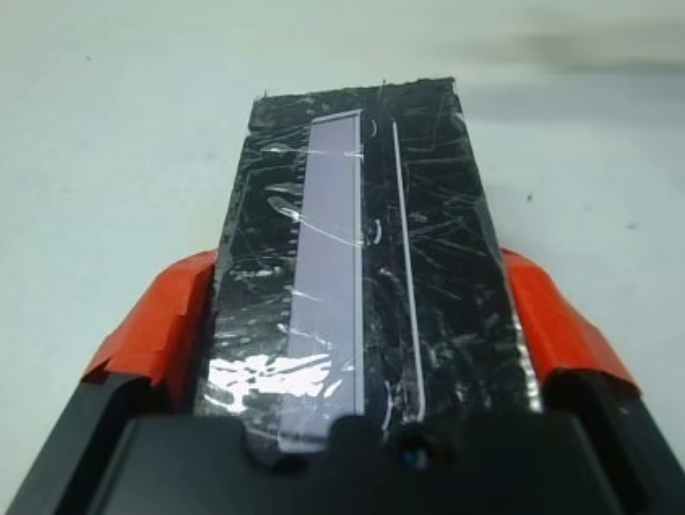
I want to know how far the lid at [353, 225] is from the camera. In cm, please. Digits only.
11.2
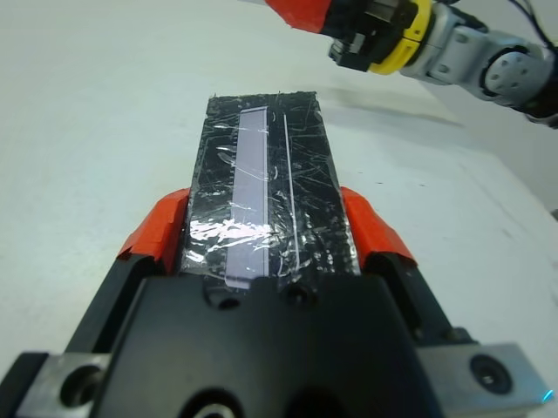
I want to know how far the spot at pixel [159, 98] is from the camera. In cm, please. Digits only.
21.9
